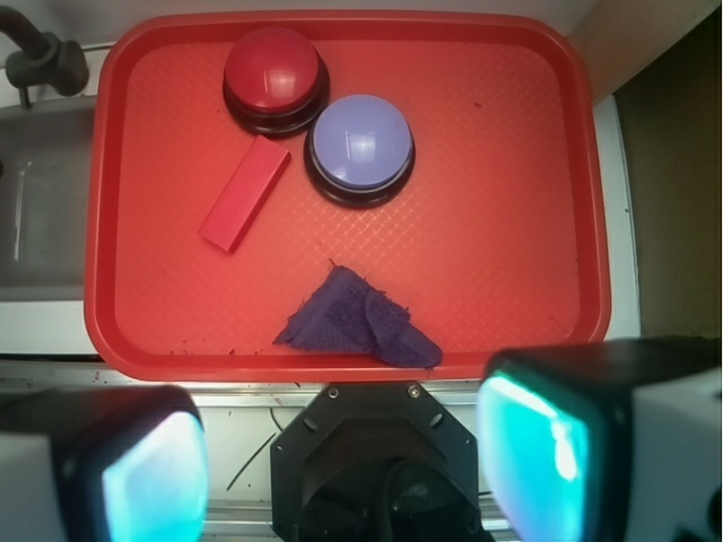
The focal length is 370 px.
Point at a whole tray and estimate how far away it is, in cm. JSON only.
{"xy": [520, 226], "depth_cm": 31.5}
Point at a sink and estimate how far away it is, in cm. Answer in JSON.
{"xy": [40, 216], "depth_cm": 31.4}
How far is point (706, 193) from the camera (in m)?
0.251
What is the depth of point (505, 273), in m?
0.311
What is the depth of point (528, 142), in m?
0.322
